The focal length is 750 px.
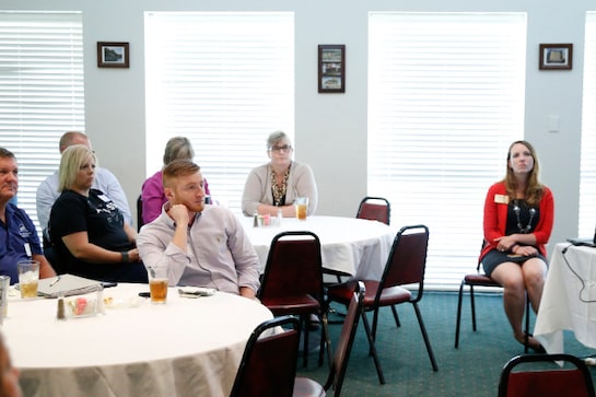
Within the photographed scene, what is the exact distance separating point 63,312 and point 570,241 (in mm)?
3059

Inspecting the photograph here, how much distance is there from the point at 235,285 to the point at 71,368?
1549mm

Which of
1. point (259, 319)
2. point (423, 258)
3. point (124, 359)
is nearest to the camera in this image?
point (124, 359)

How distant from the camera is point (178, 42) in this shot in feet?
22.6

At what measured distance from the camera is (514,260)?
4974mm

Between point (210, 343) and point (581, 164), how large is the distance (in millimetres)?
5048

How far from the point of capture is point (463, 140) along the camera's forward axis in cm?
677

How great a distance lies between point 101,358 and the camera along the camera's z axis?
227cm

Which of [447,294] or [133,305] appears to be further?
[447,294]

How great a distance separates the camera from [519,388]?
1991 millimetres

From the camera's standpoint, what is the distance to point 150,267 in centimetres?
305

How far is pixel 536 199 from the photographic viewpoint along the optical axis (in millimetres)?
5069

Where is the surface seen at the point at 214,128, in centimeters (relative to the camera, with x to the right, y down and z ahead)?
(-77, -65, 696)

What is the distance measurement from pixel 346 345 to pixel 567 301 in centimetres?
227

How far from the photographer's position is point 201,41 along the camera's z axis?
6879mm

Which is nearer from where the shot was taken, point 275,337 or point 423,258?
point 275,337

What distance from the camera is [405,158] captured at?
22.5 feet

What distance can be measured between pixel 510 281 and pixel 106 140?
3.85 metres

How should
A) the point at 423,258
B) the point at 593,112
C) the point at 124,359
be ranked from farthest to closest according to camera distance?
the point at 593,112
the point at 423,258
the point at 124,359

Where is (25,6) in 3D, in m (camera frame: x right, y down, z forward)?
(-2.43, -1.72, 6.81)

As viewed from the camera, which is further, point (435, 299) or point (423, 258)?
point (435, 299)

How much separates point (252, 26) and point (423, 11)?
1.55m

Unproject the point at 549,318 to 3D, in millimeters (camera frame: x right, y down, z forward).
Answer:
(1507, 721, 4414)
